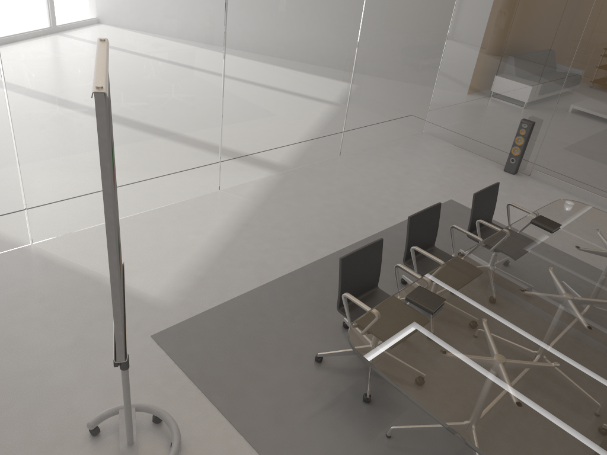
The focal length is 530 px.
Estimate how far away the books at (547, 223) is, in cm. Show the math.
Opposite edges: (533, 218), (558, 229)
True size ≈ 21.4 cm
Size in pixels = √((558 − 533)² + (229 − 218)²) = 27 px
Distance = focal length × true size ÷ size in pixels = 530 × 21.4 ÷ 27 = 420.1 cm
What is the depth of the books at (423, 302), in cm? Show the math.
Opposite edges: (410, 292), (440, 308)
True size ≈ 19.9 cm
Size in pixels = √((440 − 410)² + (308 − 292)²) = 34 px
Distance = focal length × true size ÷ size in pixels = 530 × 19.9 ÷ 34 = 310.2 cm
